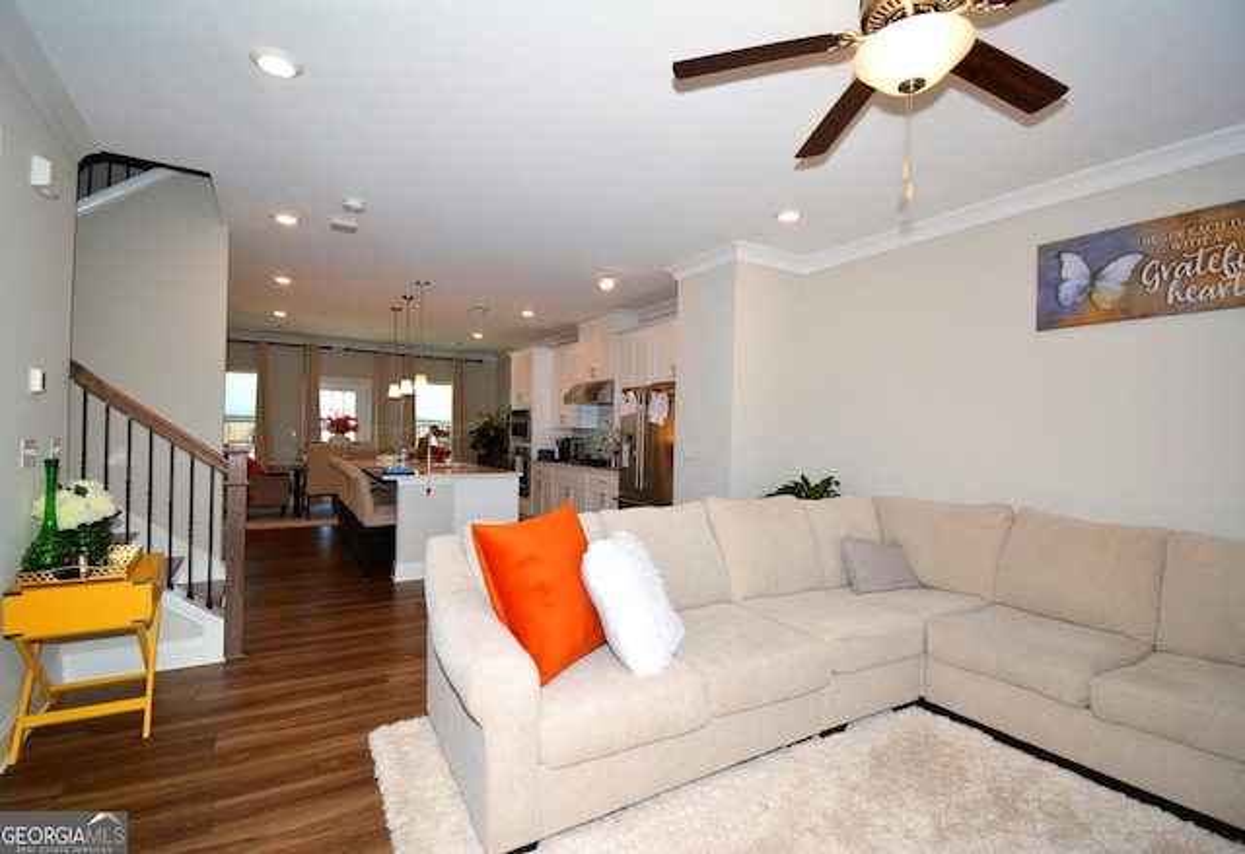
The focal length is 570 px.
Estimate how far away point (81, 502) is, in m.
2.390
